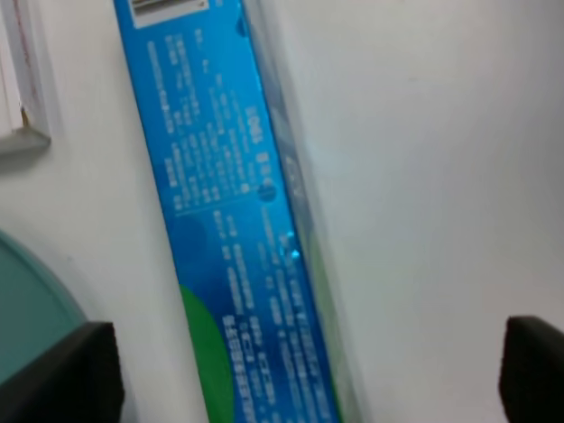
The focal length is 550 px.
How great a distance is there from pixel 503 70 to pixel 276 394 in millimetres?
153

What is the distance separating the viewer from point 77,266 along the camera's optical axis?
23.8cm

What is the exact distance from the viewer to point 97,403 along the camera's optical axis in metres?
0.111

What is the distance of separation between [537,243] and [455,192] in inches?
1.47

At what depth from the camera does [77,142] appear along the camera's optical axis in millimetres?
240

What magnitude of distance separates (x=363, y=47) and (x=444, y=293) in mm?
106

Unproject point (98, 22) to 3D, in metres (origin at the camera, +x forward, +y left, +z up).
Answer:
(0.241, 0.080, 0.082)

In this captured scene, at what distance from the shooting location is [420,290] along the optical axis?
0.221 m

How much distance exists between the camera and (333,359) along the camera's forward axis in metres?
0.180

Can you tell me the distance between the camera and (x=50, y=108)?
24.2cm

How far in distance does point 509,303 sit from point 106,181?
174mm

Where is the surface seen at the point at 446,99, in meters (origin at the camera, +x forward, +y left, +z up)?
(0.223, -0.067, 0.045)

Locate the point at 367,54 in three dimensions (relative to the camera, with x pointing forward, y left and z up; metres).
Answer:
(0.227, -0.035, 0.065)

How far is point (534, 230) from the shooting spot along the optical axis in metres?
0.218

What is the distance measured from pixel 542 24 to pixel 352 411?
0.168 m

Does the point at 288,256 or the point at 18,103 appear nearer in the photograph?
the point at 288,256

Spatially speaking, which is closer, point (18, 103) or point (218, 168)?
point (218, 168)

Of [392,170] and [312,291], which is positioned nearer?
[312,291]

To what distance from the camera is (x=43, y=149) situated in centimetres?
24.2

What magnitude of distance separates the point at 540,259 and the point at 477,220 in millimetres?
28

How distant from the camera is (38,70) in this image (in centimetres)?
24.3
